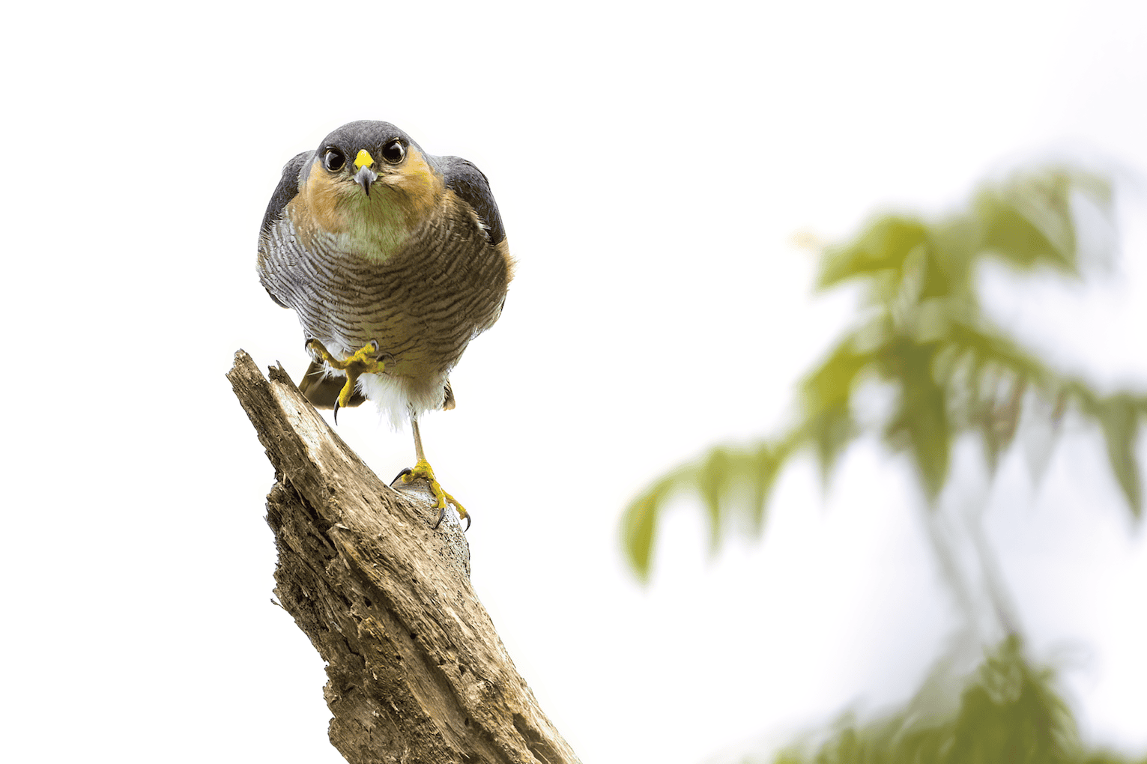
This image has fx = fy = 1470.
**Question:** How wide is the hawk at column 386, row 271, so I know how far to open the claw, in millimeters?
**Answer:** approximately 113 millimeters

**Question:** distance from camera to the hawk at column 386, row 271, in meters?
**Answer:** approximately 0.665 meters

